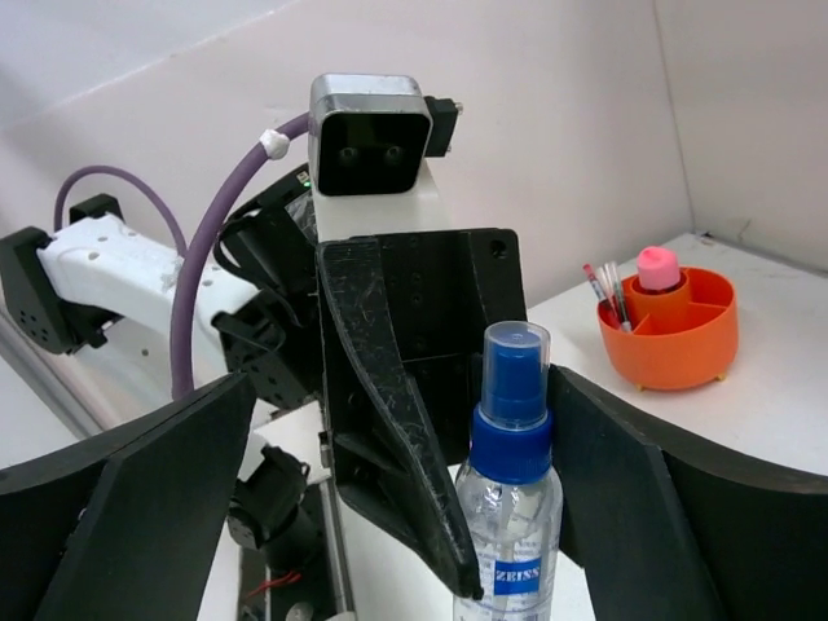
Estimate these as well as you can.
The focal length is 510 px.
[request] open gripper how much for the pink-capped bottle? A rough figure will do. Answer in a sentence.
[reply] The width of the pink-capped bottle is 4 centimeters.
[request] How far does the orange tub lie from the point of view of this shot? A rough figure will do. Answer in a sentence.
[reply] From the lens, the orange tub is about 55 centimeters away.
